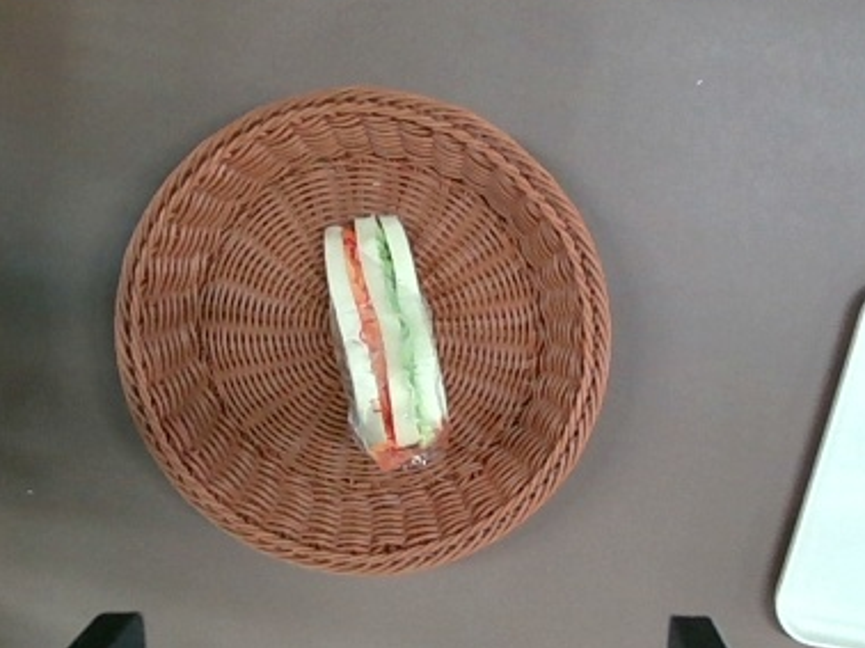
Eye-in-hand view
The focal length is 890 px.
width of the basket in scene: 29.2 centimetres
